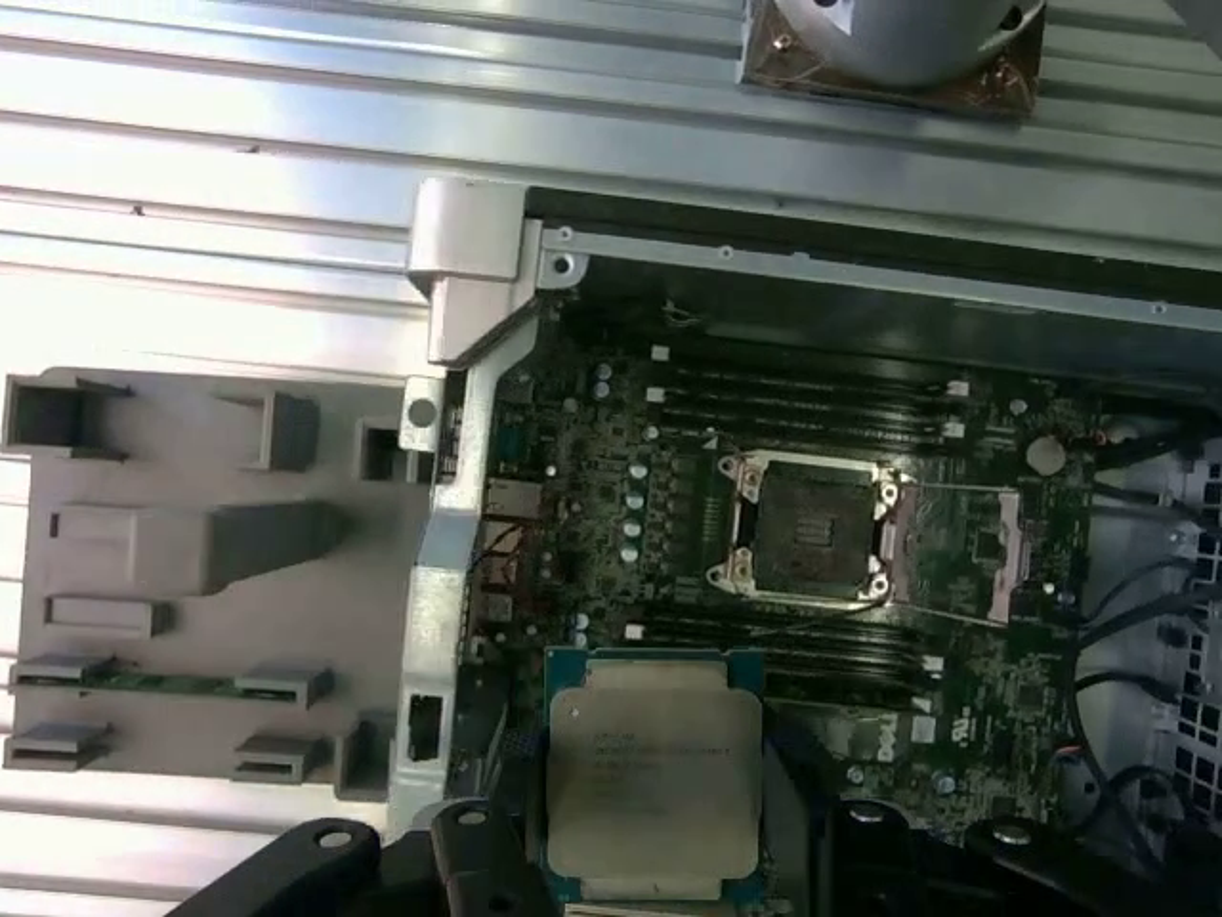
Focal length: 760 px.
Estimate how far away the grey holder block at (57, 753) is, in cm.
38.8
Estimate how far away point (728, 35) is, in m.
0.407
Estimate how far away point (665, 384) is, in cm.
37.6
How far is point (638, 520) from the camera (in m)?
0.381
